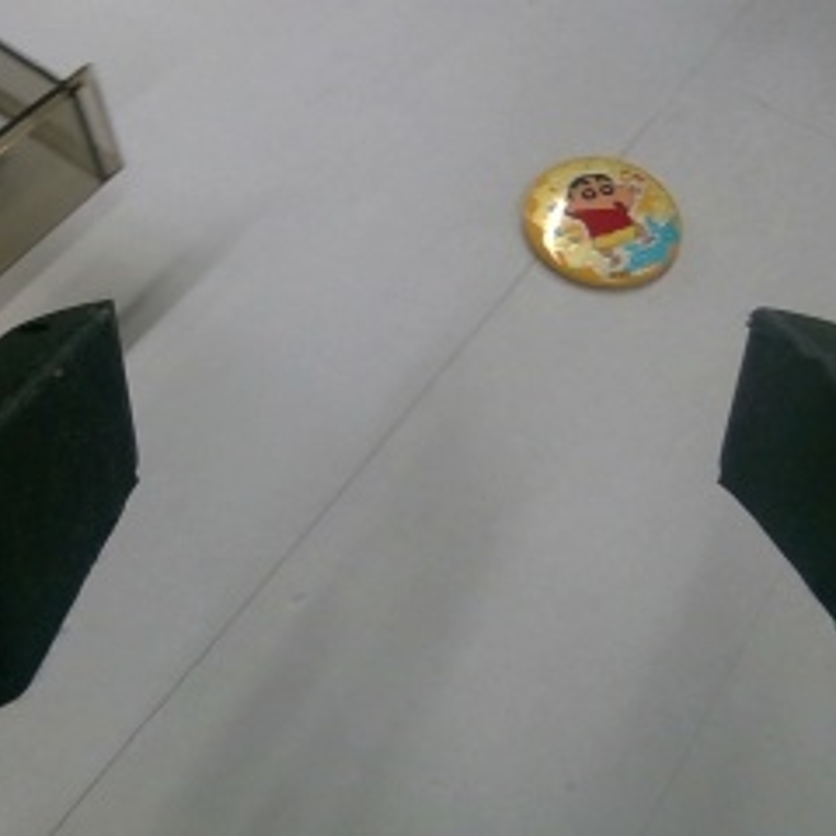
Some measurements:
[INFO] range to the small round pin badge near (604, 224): 21 cm
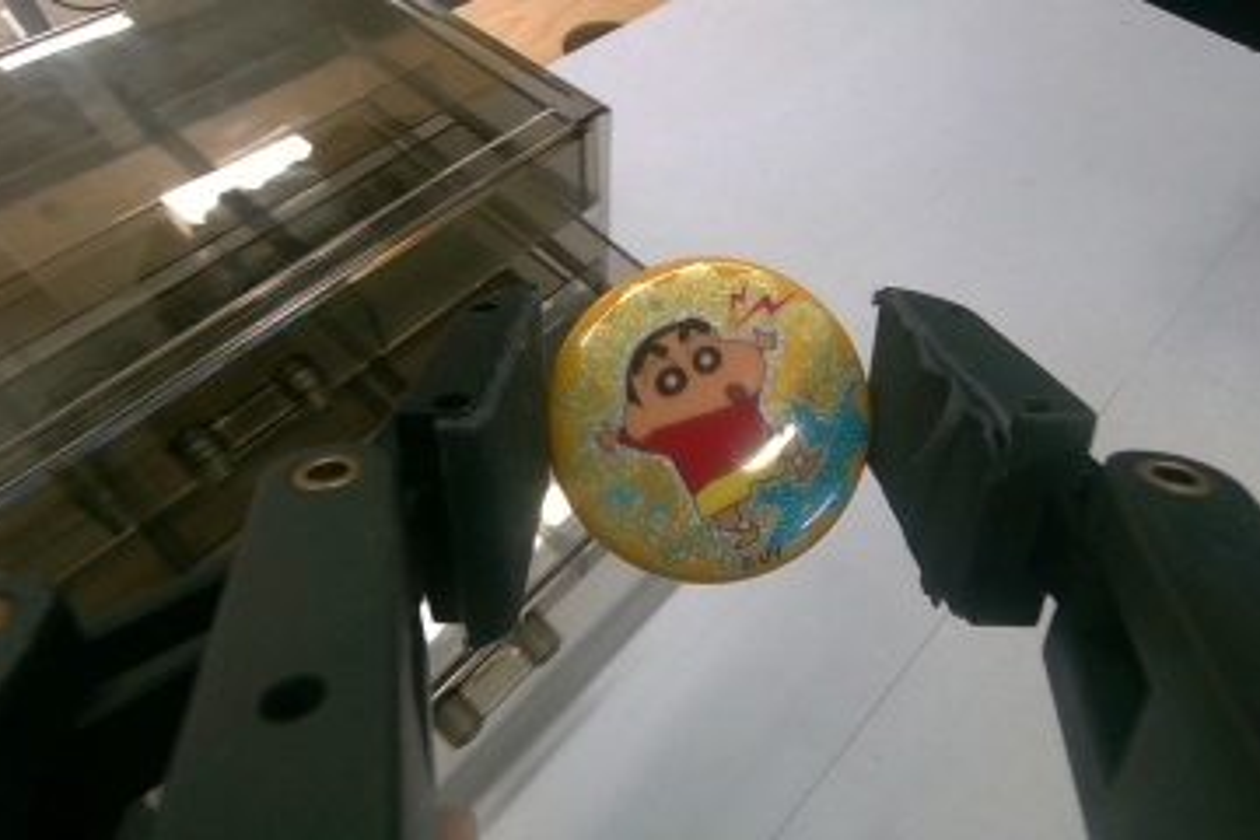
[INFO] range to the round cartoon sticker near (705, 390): 9 cm
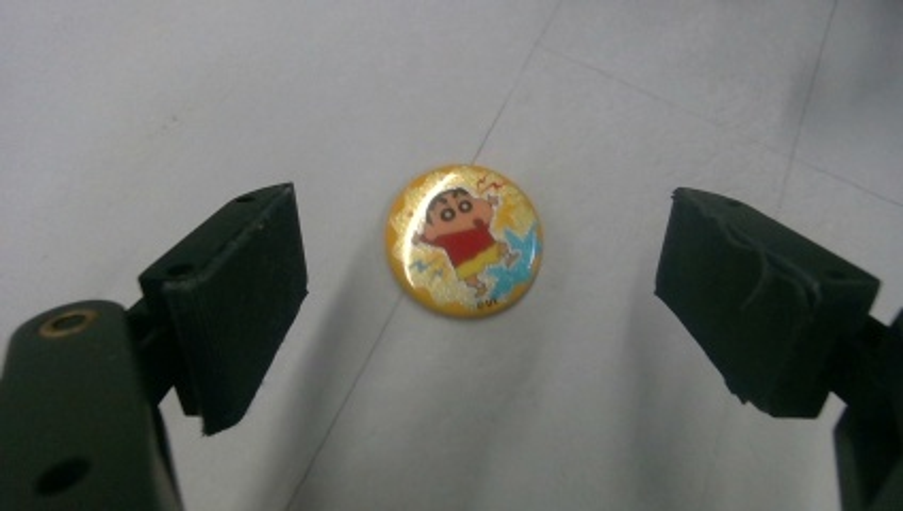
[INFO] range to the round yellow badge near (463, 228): 13 cm
